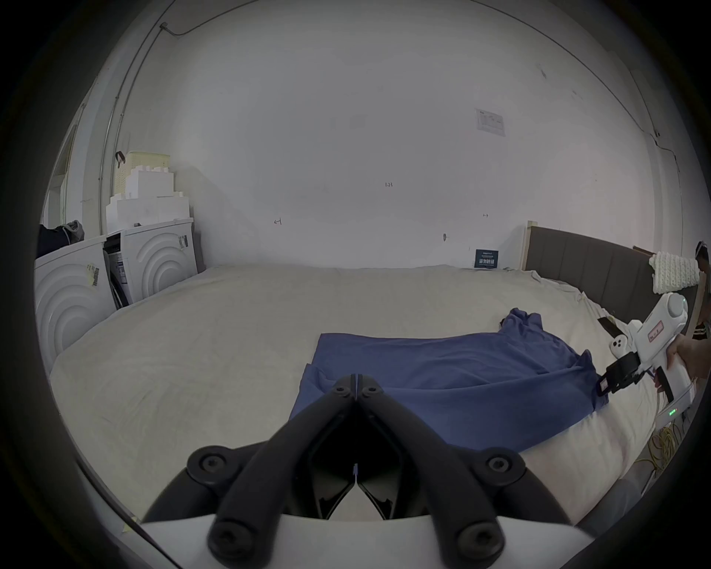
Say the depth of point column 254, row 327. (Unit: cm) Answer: 49.7 cm
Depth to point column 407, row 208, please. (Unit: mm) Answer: 1095 mm
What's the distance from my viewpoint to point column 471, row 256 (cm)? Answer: 115.8 cm
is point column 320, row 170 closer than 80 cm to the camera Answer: no
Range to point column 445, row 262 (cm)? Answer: 117.9 cm
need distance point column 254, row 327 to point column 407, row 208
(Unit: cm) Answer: 97.4 cm
